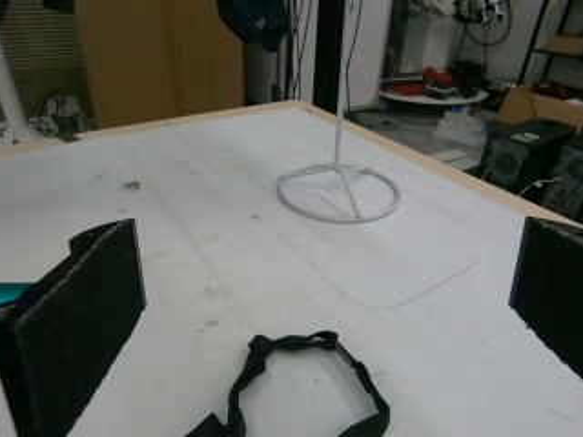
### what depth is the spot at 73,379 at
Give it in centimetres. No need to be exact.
The camera is 6 centimetres from the spot at 73,379.

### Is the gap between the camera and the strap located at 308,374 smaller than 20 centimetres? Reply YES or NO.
NO

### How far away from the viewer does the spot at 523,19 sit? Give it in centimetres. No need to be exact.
Roughly 287 centimetres from the viewpoint.

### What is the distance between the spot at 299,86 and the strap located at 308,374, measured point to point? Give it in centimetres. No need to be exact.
I get 125 centimetres.

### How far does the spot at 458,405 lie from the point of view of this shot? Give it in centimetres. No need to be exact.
Looks like 23 centimetres.

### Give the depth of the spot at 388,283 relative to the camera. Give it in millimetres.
It's 323 millimetres away.

